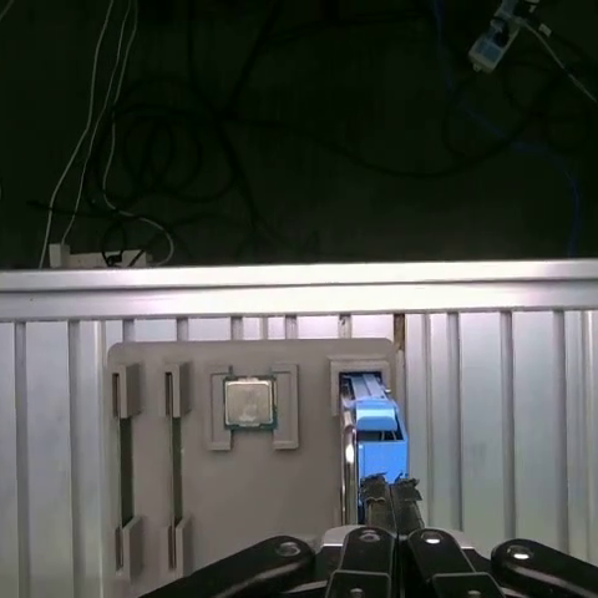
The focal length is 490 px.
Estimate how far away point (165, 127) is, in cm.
118.9
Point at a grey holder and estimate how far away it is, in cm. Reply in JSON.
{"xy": [307, 486], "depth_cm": 35.3}
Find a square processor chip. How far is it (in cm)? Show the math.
Location: (249, 405)
Opposite edges: (224, 402), (273, 402)
Apparent span = 273 - 224 = 49 px
Physical span ≈ 3.4 cm
Distance from the camera = focal length × physical span / apparent span = 490 × 3.4 / 49 = 34.0 cm
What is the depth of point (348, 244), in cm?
119.1
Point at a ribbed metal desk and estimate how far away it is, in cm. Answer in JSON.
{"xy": [568, 412], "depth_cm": 36.5}
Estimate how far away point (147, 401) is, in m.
0.35
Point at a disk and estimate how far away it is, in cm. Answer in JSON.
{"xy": [375, 417], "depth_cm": 20.1}
